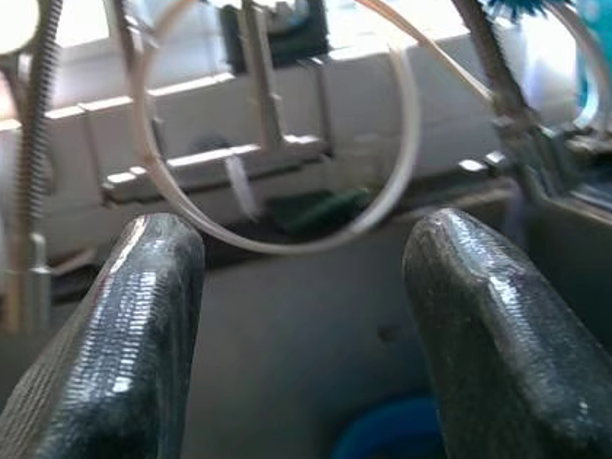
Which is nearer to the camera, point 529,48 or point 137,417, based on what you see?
point 137,417

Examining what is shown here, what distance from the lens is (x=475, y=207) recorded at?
19.54 inches

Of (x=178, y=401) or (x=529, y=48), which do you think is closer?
(x=178, y=401)

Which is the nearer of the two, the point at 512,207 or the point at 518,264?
the point at 518,264

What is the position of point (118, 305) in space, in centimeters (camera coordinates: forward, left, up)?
(6.6, 2.2, -0.9)

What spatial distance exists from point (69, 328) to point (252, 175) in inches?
15.61

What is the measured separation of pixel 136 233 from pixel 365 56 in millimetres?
441

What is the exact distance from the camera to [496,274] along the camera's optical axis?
0.246 ft

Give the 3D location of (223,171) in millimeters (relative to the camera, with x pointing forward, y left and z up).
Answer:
(447, 65, 46)

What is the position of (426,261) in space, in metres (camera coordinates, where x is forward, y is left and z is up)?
(0.093, -0.019, -0.005)

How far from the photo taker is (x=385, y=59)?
50.0cm

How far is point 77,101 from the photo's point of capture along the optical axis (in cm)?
46.8

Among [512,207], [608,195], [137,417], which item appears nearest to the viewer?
[137,417]

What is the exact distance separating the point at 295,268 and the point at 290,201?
0.06m

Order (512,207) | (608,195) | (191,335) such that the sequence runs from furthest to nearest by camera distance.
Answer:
(512,207) → (608,195) → (191,335)

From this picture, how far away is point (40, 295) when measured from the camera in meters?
0.29

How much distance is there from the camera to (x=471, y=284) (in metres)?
0.08

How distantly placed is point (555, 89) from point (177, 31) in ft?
1.09

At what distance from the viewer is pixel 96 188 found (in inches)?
17.89

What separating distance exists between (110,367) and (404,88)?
18.79 inches

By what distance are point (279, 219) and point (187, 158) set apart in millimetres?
91

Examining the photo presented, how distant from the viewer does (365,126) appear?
0.50 metres

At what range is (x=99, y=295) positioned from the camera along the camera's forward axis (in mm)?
68
